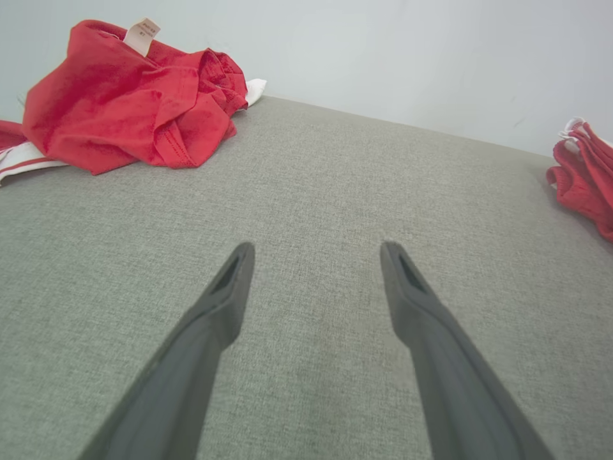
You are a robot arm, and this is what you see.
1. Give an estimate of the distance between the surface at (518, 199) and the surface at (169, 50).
About 384 mm.
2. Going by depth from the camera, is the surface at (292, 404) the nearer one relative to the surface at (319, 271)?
Yes.
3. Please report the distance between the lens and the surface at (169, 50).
About 333 mm.
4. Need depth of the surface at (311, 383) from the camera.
About 155 mm.
